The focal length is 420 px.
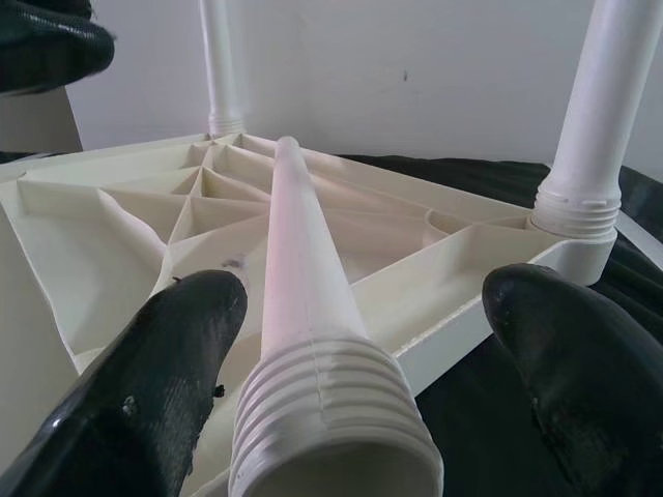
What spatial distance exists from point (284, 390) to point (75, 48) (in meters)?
0.144

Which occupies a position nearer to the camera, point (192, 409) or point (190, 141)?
point (192, 409)

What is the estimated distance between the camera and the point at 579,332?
71mm

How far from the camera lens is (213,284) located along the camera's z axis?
93 mm

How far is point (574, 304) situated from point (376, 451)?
4.5 cm

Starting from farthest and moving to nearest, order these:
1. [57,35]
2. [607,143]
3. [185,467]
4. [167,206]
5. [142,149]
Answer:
[142,149], [167,206], [607,143], [57,35], [185,467]

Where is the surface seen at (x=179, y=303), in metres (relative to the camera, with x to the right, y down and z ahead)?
(-0.029, 0.012, 0.079)

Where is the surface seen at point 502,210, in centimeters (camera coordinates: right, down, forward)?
(13.7, -2.5, 33.1)

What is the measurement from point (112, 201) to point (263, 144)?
0.704 feet

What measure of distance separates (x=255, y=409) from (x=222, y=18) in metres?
0.595

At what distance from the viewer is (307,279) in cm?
14.8

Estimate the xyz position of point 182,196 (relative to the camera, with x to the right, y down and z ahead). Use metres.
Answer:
(-0.130, -0.040, 0.365)

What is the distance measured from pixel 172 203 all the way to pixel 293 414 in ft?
1.067

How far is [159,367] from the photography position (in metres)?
0.065

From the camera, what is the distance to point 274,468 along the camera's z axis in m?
0.073

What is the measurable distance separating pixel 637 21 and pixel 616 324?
0.805 ft

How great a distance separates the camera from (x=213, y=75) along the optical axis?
588 mm

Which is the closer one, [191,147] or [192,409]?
[192,409]

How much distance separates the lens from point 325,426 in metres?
0.074

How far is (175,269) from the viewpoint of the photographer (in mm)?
276

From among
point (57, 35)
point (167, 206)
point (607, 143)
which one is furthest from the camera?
point (167, 206)

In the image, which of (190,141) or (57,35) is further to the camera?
(190,141)

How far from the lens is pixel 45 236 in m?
0.366
